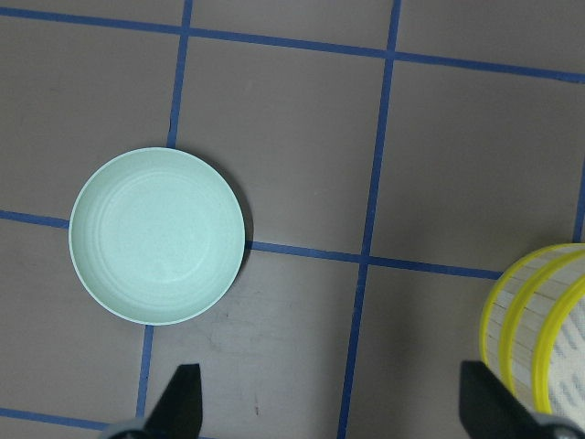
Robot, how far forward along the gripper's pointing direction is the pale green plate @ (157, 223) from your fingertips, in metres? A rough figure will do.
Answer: 0.34 metres
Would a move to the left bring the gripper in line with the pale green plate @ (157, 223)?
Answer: Yes
